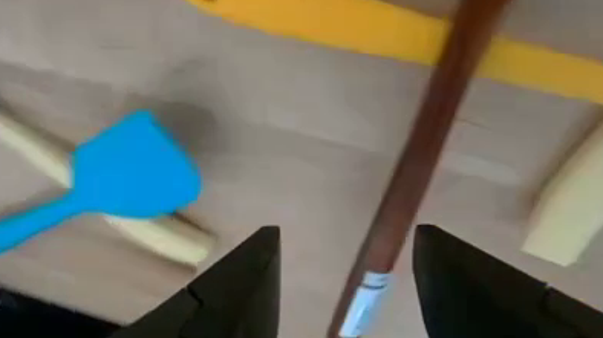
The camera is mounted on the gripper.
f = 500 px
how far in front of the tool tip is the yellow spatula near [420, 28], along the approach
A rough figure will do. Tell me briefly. 37 millimeters in the pointing direction.
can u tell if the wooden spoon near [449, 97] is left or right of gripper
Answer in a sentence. I'm going with right.
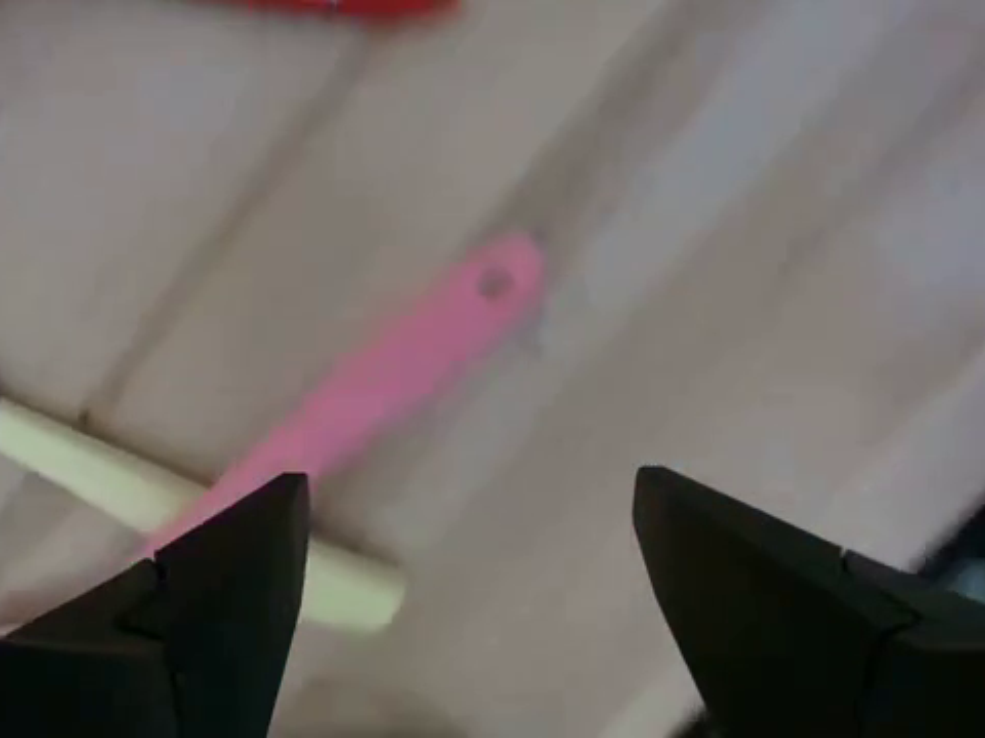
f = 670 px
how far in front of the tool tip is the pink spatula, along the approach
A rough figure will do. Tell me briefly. 55 millimeters in the pointing direction.
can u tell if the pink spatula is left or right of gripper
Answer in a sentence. I'm going with left.
